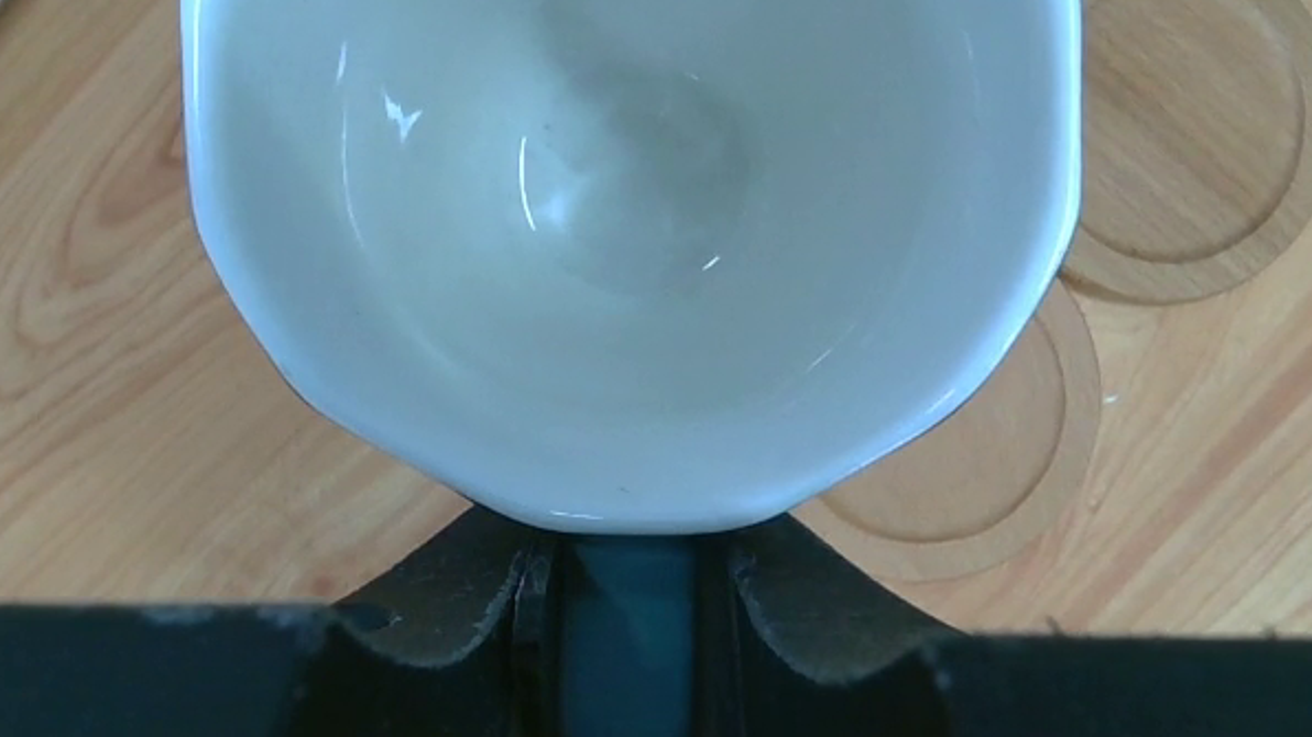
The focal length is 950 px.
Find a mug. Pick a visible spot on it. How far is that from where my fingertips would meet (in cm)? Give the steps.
Where the fingertips would meet: pixel (628, 435), depth: about 14.9 cm
Mug: pixel (630, 40), depth: about 10.4 cm
Ahead = object depth - fingertip depth = 10.4 - 14.9 = -4.5 cm
Right of the fingertips: about 0.1 cm
Down from the fingertips: about -4.8 cm
Total distance = sqrt(ahead^2 + right^2 + down^2) = sqrt((-4.5)^2 + 0.1^2 + (-4.8)^2) = 6.6 cm
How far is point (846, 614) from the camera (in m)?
0.076
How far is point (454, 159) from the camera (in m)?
0.098
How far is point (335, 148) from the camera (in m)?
0.088
